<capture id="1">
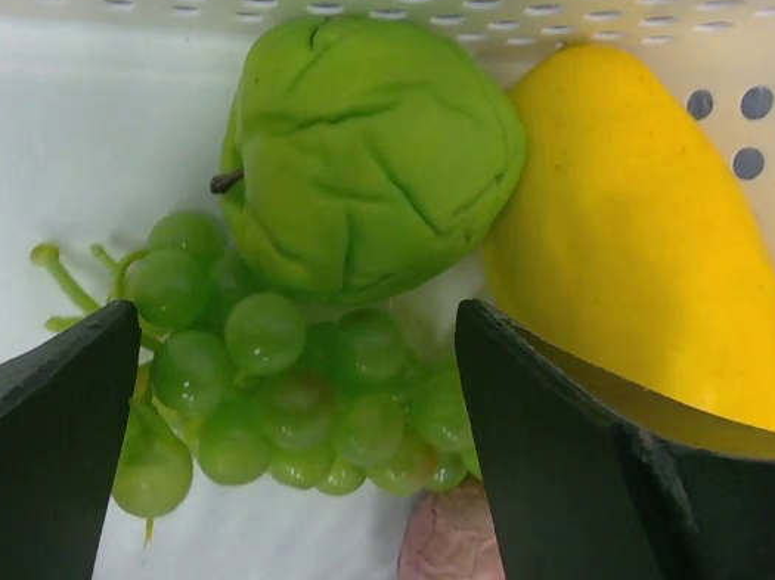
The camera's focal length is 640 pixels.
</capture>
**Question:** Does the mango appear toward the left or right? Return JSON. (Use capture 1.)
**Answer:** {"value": "right"}

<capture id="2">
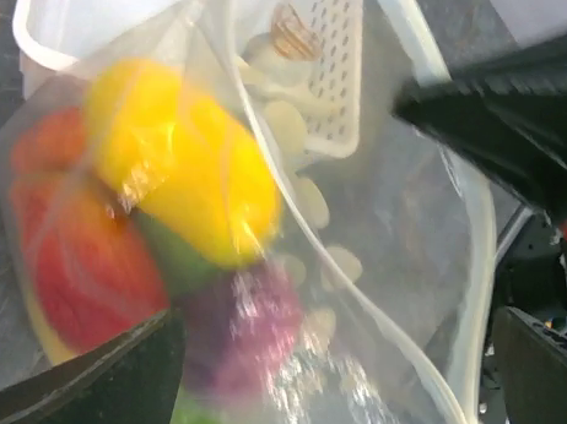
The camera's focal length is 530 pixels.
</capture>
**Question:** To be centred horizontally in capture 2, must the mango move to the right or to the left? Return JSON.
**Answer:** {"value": "right"}

